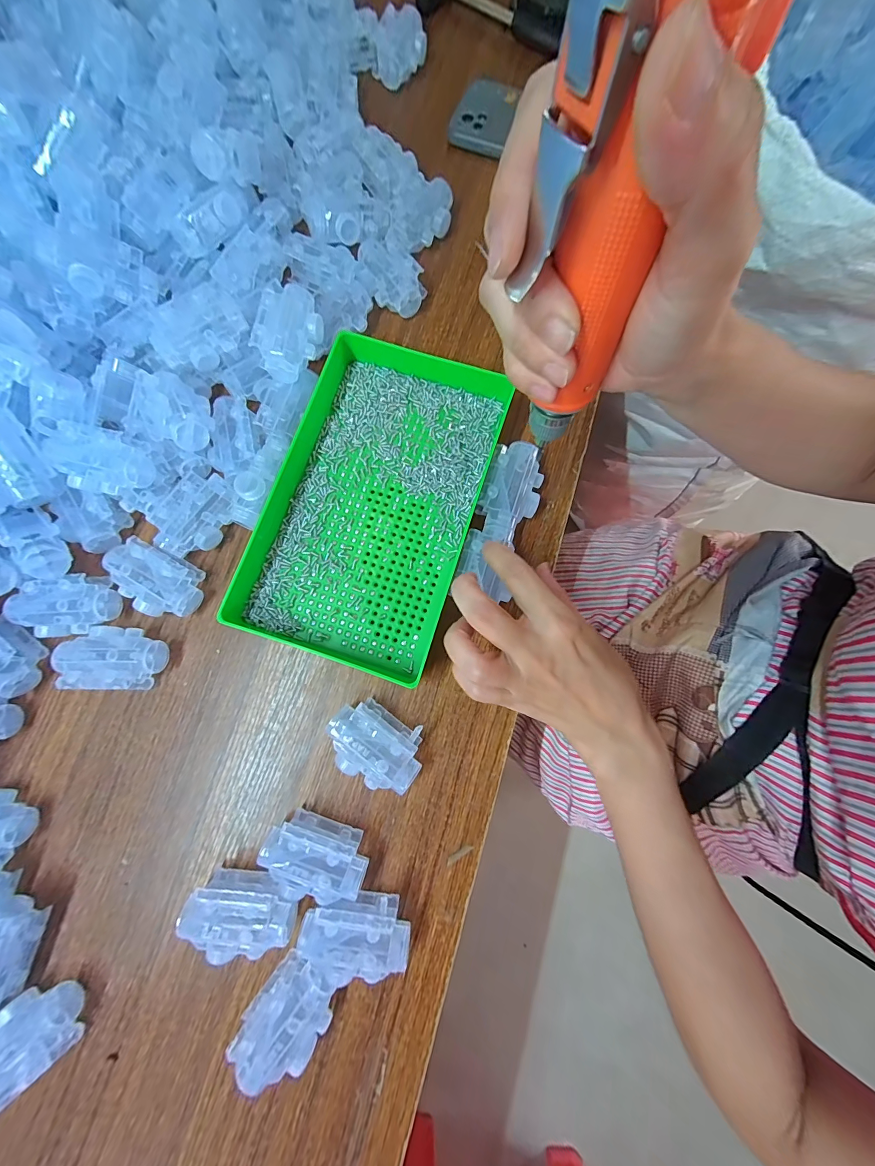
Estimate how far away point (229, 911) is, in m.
0.238
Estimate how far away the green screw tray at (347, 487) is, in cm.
30.2
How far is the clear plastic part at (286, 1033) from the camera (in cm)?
24.0
